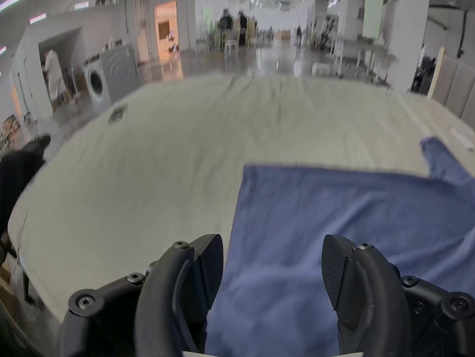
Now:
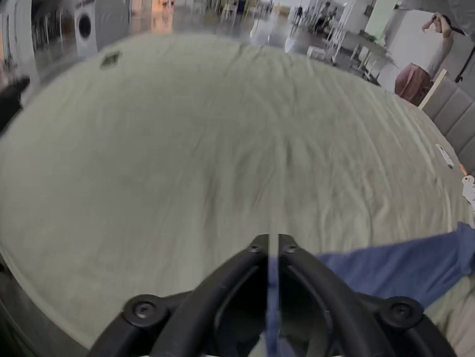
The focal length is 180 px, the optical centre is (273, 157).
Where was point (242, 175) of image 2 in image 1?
[212, 201]
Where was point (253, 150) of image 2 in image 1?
[225, 177]
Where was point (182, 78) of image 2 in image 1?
[174, 121]
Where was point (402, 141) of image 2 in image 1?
[406, 136]
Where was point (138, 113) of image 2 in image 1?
[135, 157]
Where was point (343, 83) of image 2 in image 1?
[336, 93]
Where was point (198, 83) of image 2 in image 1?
[187, 124]
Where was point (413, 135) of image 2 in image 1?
[421, 128]
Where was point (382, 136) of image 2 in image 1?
[378, 137]
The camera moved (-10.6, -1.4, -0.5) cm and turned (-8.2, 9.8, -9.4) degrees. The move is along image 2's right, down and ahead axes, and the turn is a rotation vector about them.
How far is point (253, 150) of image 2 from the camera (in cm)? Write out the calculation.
Same point in image 1: (225, 177)
Lens distortion: small
Without the rotation = (225, 177) rotated by (8.2, -9.8, 9.4) degrees = (190, 140)
Shift in x = 190 - 253 = -63 px
Pixels from centre = 190 - 273 = -83 px
Depth = (focal length * move right - pixels from centre * move ahead) / shift = (180 * (-10.6) - (-83) * (-0.5)) / (-63) = (-1908 - 41.5) / (-63) = -1949.5 / (-63) = 30.9 cm
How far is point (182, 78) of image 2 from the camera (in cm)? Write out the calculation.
Same point in image 1: (174, 121)
Lens distortion: too large to triangulate
Depth by eye ≈ 41.1 cm
